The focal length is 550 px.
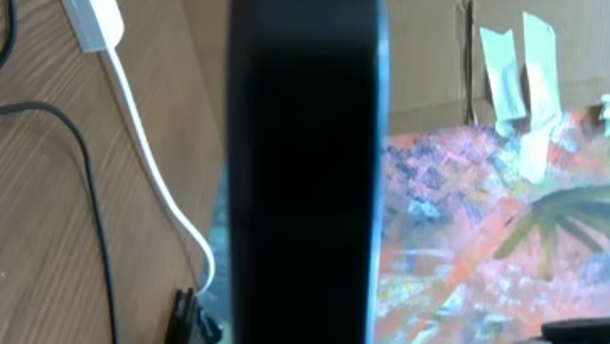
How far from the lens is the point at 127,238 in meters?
0.50

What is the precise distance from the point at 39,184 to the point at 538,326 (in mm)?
1195

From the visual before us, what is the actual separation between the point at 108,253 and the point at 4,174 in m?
0.15

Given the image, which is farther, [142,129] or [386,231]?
[386,231]

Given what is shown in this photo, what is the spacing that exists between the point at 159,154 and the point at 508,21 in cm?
60.7

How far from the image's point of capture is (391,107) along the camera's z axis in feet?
3.20

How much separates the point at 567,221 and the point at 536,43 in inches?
15.72

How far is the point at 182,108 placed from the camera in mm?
767

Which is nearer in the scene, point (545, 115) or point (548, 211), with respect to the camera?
point (545, 115)

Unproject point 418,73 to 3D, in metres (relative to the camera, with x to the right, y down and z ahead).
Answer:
(0.194, -0.168, 0.940)

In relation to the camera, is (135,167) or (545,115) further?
(545,115)

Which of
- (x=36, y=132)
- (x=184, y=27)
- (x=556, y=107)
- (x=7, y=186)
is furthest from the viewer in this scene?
(x=556, y=107)

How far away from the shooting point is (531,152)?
3.378 ft

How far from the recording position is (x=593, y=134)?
1010mm

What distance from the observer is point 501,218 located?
3.623 ft

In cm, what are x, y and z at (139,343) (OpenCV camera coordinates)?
(-15.1, 15.6, 49.4)

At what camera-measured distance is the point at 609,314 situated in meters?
1.24

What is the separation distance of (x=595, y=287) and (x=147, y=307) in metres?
1.05

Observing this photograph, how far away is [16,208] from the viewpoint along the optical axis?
342 mm

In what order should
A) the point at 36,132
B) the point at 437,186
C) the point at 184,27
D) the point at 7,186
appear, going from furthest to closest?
the point at 437,186, the point at 184,27, the point at 36,132, the point at 7,186

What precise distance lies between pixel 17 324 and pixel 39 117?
146 millimetres

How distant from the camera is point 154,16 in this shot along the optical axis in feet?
2.30

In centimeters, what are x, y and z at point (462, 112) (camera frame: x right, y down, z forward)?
(28.0, -10.6, 98.0)
